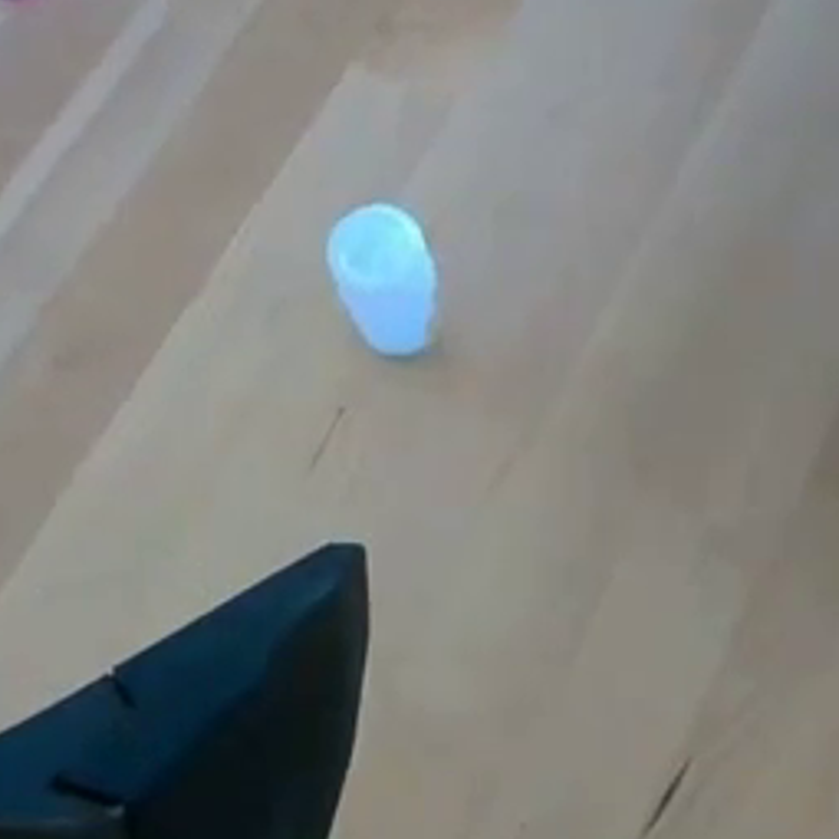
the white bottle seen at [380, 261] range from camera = 345 millimeters
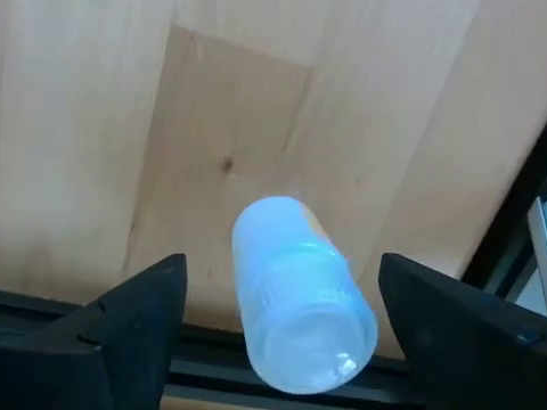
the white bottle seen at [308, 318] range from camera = 87 millimeters
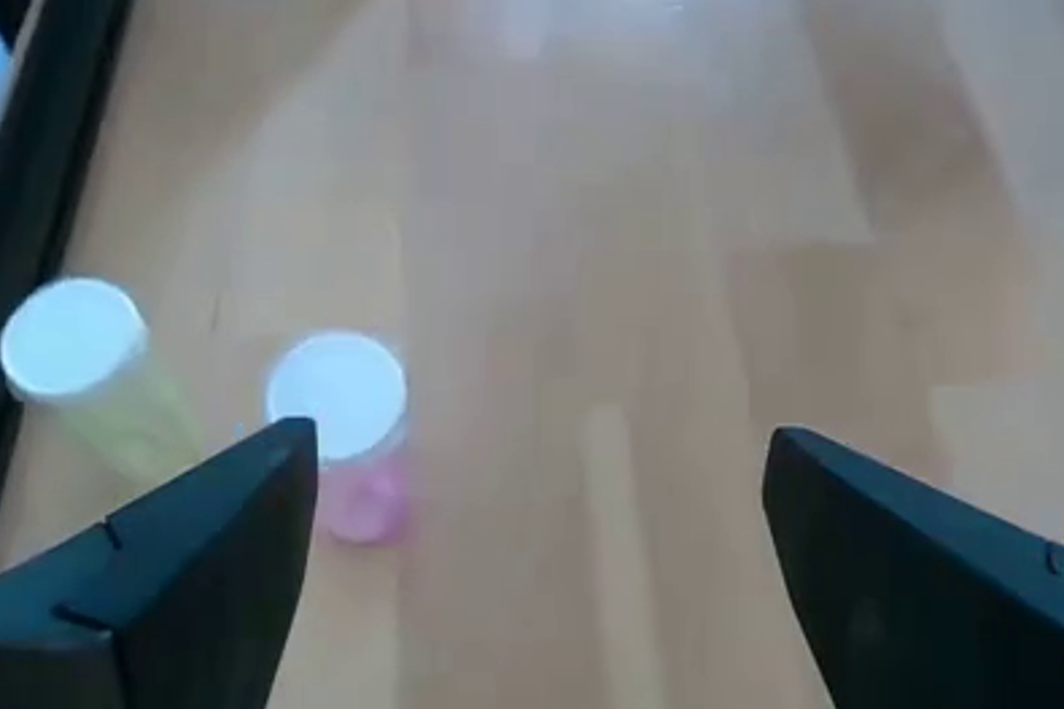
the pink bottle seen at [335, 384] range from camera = 166 millimeters
